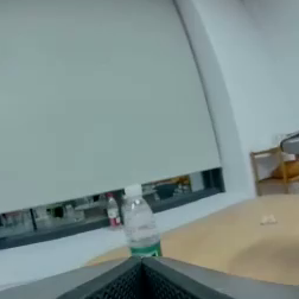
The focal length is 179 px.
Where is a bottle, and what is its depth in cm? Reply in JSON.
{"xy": [138, 230], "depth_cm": 30.9}
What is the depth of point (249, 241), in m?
0.449
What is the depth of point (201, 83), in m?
1.415
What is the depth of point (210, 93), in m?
1.386
